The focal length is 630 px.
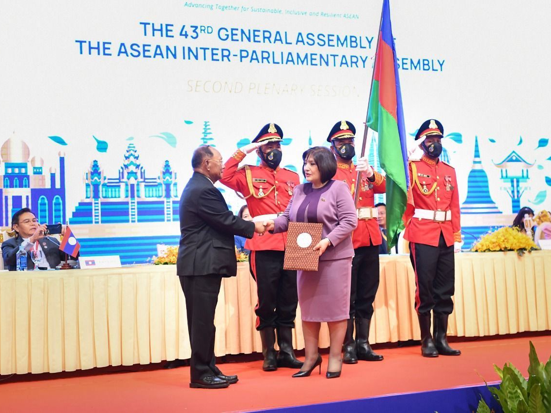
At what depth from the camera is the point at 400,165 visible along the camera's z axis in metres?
4.54

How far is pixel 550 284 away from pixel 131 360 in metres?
3.50

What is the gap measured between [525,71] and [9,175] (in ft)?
17.2

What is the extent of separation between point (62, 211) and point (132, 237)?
63 cm

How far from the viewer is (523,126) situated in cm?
669

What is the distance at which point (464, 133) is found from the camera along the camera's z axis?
650cm

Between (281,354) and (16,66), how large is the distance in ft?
10.7

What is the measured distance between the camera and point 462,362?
4229 millimetres

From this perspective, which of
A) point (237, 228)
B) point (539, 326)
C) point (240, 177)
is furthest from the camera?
point (539, 326)

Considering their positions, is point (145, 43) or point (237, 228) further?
point (145, 43)

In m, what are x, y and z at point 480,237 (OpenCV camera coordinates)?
(2.05, 0.31, 6.28)

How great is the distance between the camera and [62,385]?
4.13 m

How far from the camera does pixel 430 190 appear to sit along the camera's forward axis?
4642mm

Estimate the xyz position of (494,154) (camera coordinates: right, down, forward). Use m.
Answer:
(2.29, -0.54, 6.56)

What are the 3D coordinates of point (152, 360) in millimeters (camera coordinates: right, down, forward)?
(-877, 1103, 4531)

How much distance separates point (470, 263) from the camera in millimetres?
5195

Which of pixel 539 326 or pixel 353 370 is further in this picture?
pixel 539 326

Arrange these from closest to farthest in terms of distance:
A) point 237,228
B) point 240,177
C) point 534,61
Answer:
point 237,228 → point 240,177 → point 534,61

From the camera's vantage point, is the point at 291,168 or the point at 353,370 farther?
the point at 291,168

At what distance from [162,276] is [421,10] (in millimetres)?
3880

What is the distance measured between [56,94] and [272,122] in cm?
192

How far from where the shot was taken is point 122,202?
18.4 feet

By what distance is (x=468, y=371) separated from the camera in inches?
153
